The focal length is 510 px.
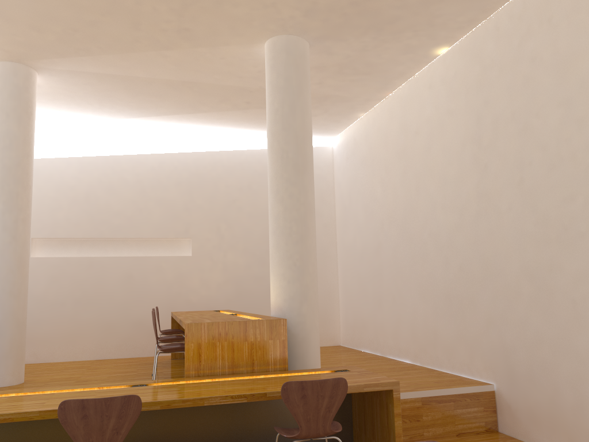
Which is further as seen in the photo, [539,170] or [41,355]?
[41,355]

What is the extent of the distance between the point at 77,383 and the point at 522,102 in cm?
471

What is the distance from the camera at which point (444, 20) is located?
444cm

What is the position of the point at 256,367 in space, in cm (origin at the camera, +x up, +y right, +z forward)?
(-108, -28, 378)

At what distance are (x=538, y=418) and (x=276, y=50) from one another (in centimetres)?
373

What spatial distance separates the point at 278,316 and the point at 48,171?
4432mm

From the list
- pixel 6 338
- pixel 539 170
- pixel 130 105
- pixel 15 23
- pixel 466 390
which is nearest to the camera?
pixel 539 170

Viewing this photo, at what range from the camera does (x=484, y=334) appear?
4.39 metres

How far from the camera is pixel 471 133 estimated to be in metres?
4.61

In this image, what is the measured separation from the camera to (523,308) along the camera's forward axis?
394 cm

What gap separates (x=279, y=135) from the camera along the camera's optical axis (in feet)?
15.1

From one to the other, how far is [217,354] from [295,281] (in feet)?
3.27

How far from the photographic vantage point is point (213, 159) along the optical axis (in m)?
7.65

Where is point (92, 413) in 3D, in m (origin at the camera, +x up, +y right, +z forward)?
(-0.94, -0.98, 2.48)

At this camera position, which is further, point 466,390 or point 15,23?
point 15,23

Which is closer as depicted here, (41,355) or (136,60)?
(136,60)

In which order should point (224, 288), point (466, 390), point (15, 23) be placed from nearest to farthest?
point (466, 390)
point (15, 23)
point (224, 288)

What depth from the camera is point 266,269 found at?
762cm

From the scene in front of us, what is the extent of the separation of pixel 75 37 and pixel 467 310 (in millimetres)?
4431

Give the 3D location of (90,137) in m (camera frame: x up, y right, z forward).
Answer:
(1.20, -2.94, 7.34)

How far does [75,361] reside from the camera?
6699 millimetres

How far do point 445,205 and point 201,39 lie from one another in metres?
2.83

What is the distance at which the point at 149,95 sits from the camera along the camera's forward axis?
6.17 metres
